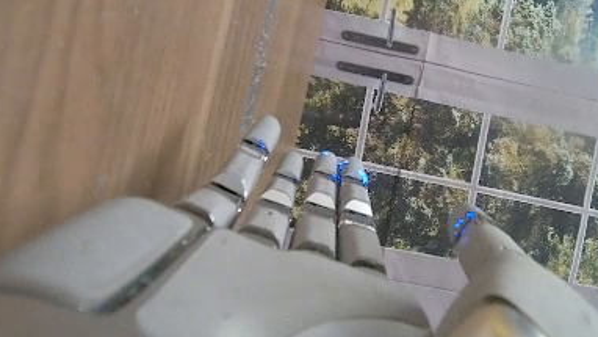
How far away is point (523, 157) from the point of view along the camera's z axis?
0.506 metres

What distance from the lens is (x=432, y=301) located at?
1.765ft

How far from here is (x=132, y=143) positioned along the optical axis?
176mm

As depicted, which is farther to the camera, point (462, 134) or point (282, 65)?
point (462, 134)

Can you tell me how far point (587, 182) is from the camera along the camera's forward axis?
1.604 ft

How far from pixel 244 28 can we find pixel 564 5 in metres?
0.525

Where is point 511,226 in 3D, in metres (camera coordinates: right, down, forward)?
(0.345, 0.088, 0.514)

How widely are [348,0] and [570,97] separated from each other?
0.385 metres

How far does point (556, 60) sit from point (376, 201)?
358mm

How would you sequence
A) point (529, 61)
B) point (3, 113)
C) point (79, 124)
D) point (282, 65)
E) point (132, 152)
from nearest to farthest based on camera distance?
point (3, 113), point (79, 124), point (132, 152), point (282, 65), point (529, 61)

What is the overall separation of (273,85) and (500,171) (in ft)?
1.265

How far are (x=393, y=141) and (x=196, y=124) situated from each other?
374mm

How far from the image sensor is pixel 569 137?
0.491 m

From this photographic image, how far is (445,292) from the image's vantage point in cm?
53.5

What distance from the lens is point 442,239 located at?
1.744 feet

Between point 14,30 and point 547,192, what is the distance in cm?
61.9

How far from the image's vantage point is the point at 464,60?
51.5 cm

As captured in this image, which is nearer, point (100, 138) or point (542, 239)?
point (100, 138)

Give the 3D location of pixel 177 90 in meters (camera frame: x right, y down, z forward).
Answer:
(-0.061, -0.038, 0.201)

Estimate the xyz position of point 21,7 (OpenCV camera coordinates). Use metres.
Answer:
(-0.075, -0.041, 0.115)

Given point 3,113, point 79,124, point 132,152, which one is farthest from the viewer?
point 132,152

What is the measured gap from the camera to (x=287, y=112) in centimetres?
45.6

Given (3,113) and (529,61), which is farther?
(529,61)
